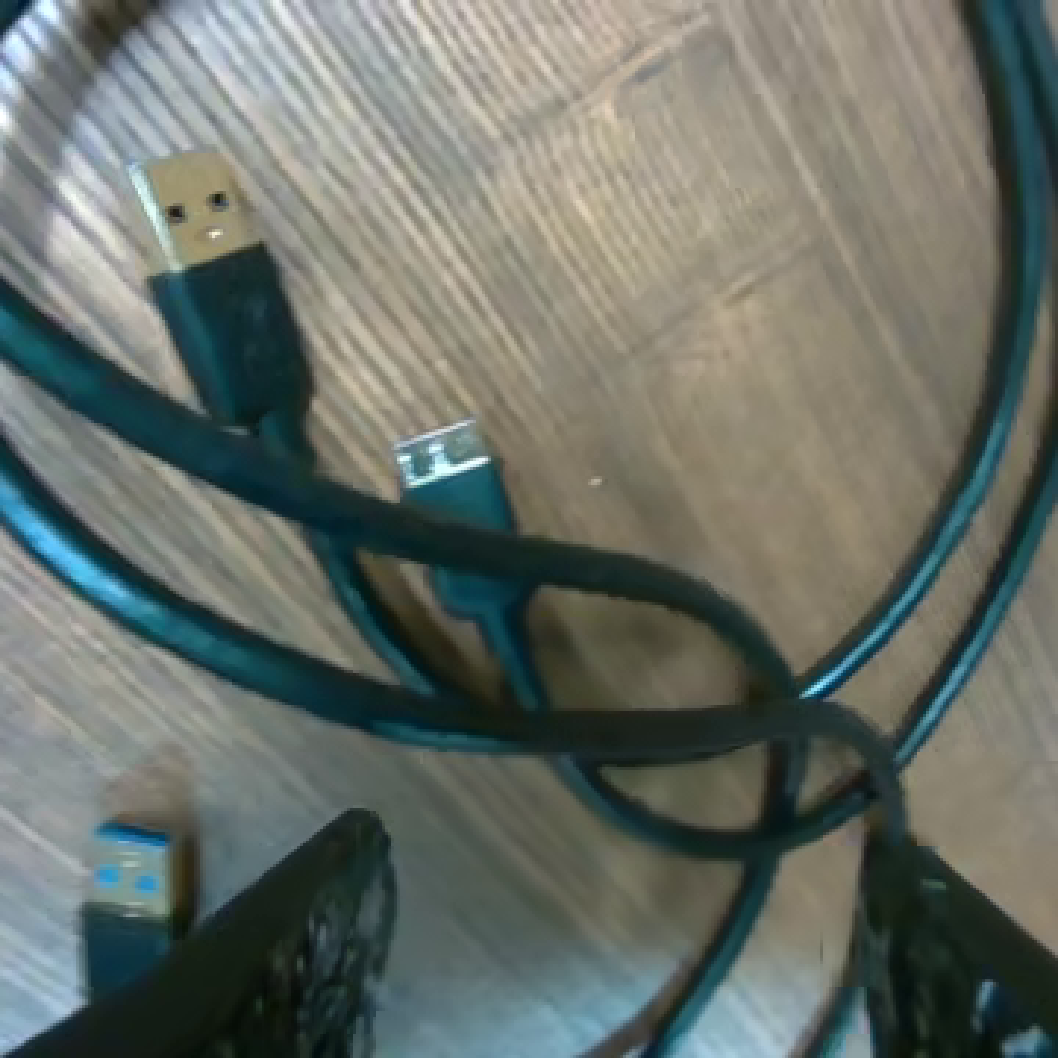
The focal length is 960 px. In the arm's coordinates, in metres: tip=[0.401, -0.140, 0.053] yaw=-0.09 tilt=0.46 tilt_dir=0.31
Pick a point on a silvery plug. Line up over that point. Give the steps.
Silvery plug: pixel (451, 474)
Where the gripper would land: (467, 644)
Offset right in the image ≈ -0.003 m
Offset up in the image ≈ 0.028 m
Image right, in the arm's axes = (cos(yaw), sin(yaw)) = (cos(-0.09), sin(-0.09)) = (0.996, -0.090)
Image up, in the arm's axes = (-sin(yaw), cos(yaw)) = (0.090, 0.996)
Move = offset right * image right + offset up * image up = -0.003 * (0.996, -0.090) + 0.028 * (0.090, 0.996) = (0.000, 0.028) m
Goal = tip + move = (0.401, -0.140) + (0.000, 0.028) = (0.401, -0.112) m
Distance to move = sqrt(0.000^2 + 0.028^2) = 0.028 m
Already lined up (within 0.02 m)? 0.028 >= 0.02, so no
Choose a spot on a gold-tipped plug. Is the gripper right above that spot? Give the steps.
Gold-tipped plug: pixel (201, 242)
Where the gripper would land: (467, 644)
Offset right in the image ≈ -0.031 m
Offset up in the image ≈ 0.059 m
Image right, in the arm's axes = (cos(yaw), sin(yaw)) = (cos(-0.09), sin(-0.09)) = (0.996, -0.090)
Image up, in the arm's axes = (-sin(yaw), cos(yaw)) = (0.090, 0.996)
Move = offset right * image right + offset up * image up = -0.031 * (0.996, -0.090) + 0.059 * (0.090, 0.996) = (-0.026, 0.062) m
Goal = tip + move = (0.401, -0.140) + (-0.026, 0.062) = (0.375, -0.078) m
Distance to move = sqrt((-0.026)^2 + 0.062^2) = 0.067 m
Lined up (within 0.02 m)? 0.067 >= 0.02, so no
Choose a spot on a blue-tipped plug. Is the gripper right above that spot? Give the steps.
Blue-tipped plug: pixel (130, 889)
Where the gripper would land: (467, 644)
Offset right in the image ≈ -0.051 m
Offset up in the image ≈ -0.033 m
Image right, in the arm's axes = (cos(yaw), sin(yaw)) = (cos(-0.09), sin(-0.09)) = (0.996, -0.090)
Image up, in the arm's axes = (-sin(yaw), cos(yaw)) = (0.090, 0.996)
Move = offset right * image right + offset up * image up = -0.051 * (0.996, -0.090) + (-0.033) * (0.090, 0.996) = (-0.054, -0.028) m
Goal = tip + move = (0.401, -0.140) + (-0.054, -0.028) = (0.347, -0.168) m
Distance to move = sqrt((-0.054)^2 + (-0.028)^2) = 0.061 m
Lined up (within 0.02 m)? 0.061 >= 0.02, so no
